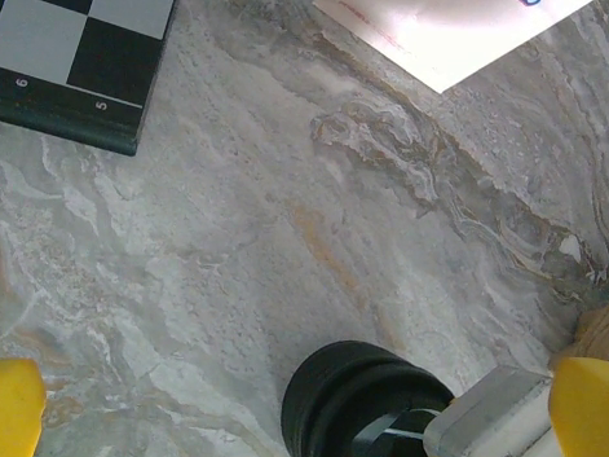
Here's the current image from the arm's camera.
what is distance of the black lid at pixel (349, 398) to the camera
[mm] 263 mm
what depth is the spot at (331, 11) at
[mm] 342 mm
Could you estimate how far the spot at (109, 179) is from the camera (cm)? 29.5 cm
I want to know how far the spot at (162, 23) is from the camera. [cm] 27.1 cm
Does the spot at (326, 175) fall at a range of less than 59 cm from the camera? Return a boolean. True
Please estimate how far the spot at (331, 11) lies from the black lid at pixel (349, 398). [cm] 24.8 cm
